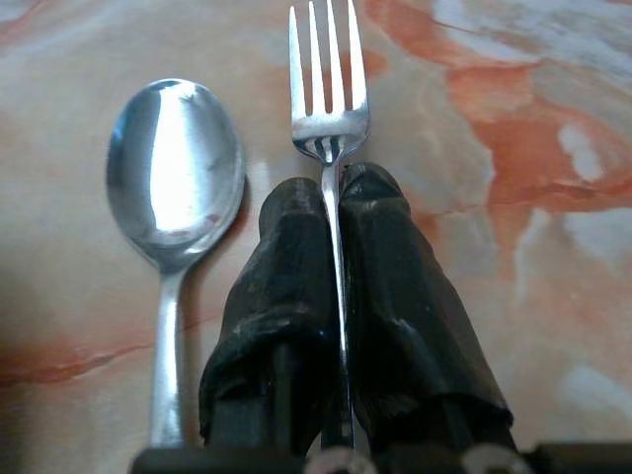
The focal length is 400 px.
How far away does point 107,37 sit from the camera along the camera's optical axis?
17.6cm

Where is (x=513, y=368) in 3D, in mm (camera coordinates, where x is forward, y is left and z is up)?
(103, -52, -35)

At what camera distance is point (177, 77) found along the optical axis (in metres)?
0.16

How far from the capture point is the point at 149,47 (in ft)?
0.56

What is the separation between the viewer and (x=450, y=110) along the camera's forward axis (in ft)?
0.51

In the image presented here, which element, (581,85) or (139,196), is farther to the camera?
(581,85)

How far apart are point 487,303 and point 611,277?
40 millimetres

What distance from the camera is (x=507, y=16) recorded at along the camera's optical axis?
0.19m

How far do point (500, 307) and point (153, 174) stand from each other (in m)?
0.10

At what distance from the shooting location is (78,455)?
0.09 meters

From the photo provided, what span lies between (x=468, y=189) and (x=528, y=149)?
32 mm

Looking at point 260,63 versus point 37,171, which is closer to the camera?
point 37,171

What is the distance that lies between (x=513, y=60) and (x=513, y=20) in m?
0.03

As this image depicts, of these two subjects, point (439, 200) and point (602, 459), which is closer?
point (602, 459)

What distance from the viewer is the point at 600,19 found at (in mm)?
187

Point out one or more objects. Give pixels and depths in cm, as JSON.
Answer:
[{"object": "spoon", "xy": [175, 188], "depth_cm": 11.1}, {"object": "fork", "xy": [332, 125], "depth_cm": 12.1}]

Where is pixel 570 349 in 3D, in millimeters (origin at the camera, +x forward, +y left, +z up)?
(106, -68, -31)

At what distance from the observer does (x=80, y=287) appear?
4.31 inches
